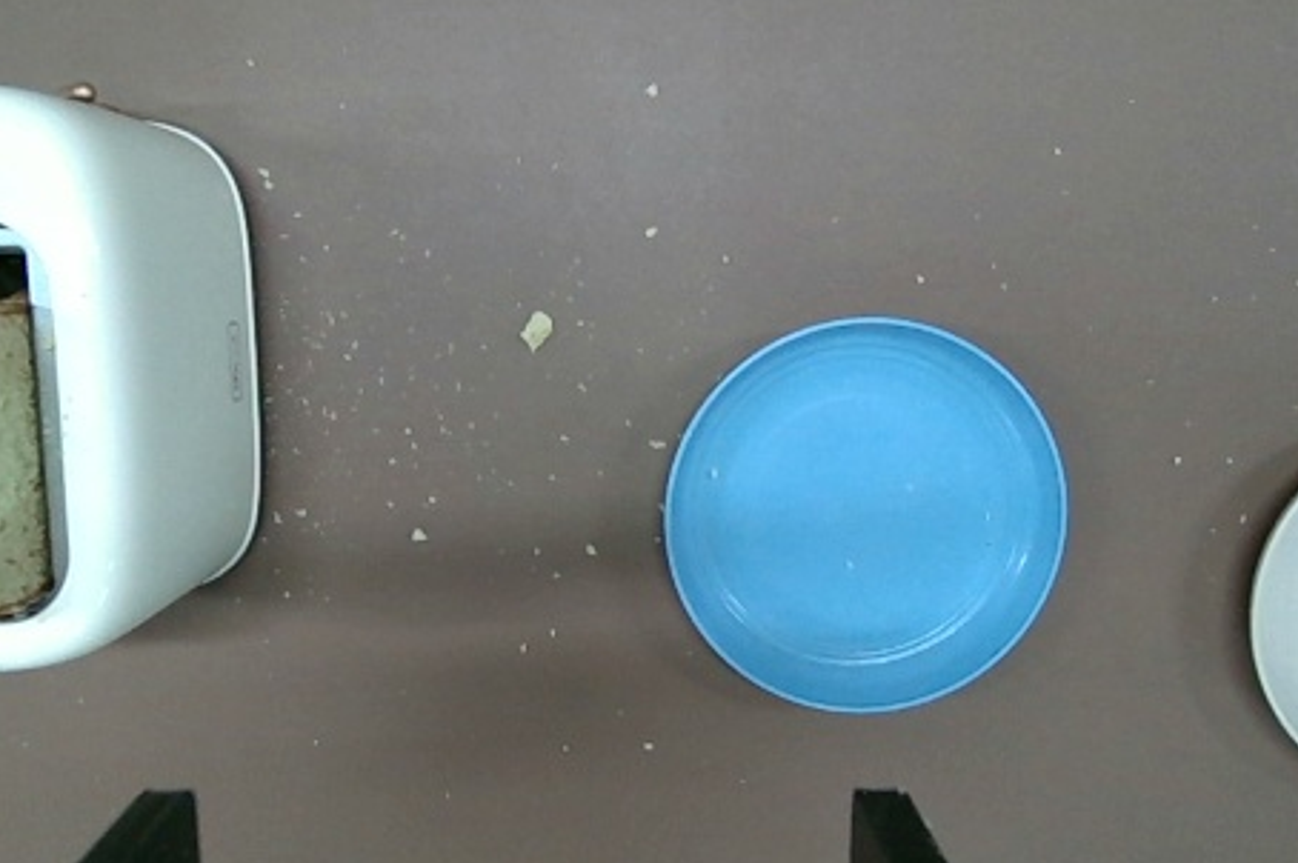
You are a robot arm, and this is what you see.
Operator: Along the viewing direction, how far away is the blue plate @ column 864, row 495?
A: 256 millimeters
B: 2724 millimeters
C: 1238 millimeters
D: 563 millimeters
Robot: D
Operator: Not the length, the width: how wide is the blue plate @ column 864, row 495?
A: 197 millimeters
B: 383 millimeters
Robot: A
